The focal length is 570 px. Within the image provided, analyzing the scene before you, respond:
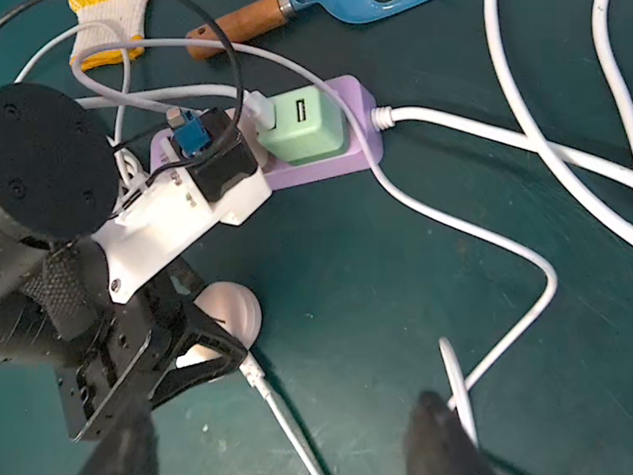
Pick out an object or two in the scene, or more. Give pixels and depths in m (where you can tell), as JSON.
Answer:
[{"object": "purple power strip", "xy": [322, 168], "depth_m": 0.360}, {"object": "headset", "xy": [237, 313]}]

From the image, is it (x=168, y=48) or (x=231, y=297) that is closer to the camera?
(x=231, y=297)

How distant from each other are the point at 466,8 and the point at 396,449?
24.9 centimetres

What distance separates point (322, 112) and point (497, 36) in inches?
4.63

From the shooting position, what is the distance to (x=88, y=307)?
268 millimetres

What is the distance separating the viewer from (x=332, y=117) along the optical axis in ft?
1.075

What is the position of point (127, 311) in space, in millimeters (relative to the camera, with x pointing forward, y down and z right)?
(284, 31, -92)

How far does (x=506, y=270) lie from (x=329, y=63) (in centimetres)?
17.0

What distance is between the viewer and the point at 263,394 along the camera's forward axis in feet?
1.234

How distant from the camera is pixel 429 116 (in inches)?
13.87

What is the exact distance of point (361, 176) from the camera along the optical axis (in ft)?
1.223

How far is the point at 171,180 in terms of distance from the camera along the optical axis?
0.273 meters

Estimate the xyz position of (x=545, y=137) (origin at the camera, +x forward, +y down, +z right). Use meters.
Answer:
(0.334, -0.056, 0.130)

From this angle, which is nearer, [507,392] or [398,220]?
[507,392]

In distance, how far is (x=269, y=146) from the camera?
0.322 m

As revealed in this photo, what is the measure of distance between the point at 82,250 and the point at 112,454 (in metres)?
0.180

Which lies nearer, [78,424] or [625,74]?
[78,424]

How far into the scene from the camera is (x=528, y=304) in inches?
12.88
